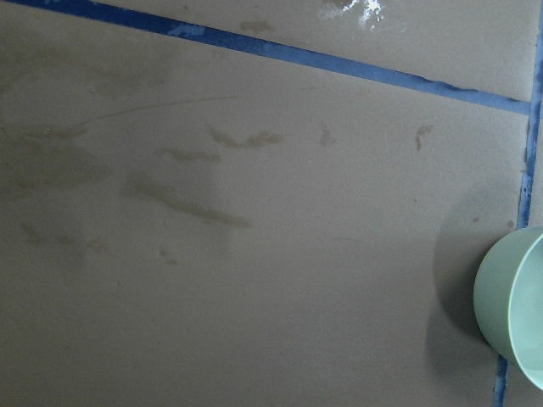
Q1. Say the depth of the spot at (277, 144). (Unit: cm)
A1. Its depth is about 25 cm.

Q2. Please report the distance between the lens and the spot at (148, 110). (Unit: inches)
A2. About 9 in from the camera.

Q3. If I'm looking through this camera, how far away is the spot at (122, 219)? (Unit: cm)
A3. It's roughly 23 cm from the lens.

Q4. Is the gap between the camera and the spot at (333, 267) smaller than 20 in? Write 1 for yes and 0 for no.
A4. 1

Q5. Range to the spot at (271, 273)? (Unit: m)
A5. Maybe 0.25 m.

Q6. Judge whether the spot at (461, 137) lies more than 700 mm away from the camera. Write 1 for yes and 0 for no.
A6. 0

